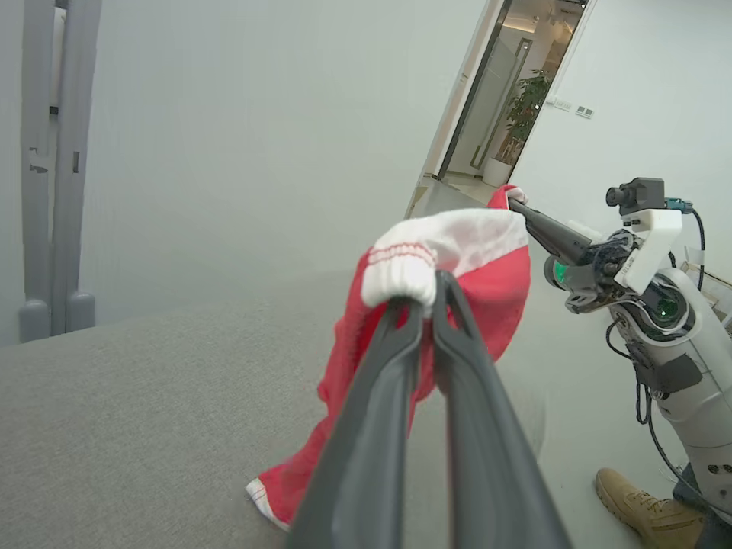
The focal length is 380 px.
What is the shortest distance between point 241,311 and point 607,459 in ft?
4.257

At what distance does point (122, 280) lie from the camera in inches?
30.85

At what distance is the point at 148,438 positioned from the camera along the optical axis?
0.375 metres

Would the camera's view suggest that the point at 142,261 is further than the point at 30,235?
Yes

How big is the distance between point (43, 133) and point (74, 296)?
0.965 ft

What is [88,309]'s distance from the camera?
76.2 cm

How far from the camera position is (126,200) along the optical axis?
2.328 ft

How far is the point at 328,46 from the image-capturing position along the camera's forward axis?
32.37 inches

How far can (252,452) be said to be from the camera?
1.296 ft

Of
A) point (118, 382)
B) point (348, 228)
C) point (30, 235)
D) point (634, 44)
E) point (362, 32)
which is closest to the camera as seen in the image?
point (118, 382)

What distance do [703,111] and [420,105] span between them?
295.6 centimetres

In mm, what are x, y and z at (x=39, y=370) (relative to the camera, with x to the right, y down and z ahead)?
(-332, 98, 412)

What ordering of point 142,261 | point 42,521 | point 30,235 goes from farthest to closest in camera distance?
point 142,261
point 30,235
point 42,521

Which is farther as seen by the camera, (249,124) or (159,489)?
(249,124)

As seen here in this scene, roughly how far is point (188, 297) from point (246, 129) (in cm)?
40.7

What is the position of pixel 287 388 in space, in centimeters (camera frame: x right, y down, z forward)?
(-9.6, 14.2, 48.3)

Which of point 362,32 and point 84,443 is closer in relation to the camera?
point 84,443

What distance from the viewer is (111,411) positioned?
0.390 meters

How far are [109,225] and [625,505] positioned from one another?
4.725ft

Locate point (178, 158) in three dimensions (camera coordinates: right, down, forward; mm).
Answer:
(-350, -218, 733)

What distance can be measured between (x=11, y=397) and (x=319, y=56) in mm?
779

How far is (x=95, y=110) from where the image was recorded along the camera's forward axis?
606mm

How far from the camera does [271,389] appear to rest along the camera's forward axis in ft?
1.554
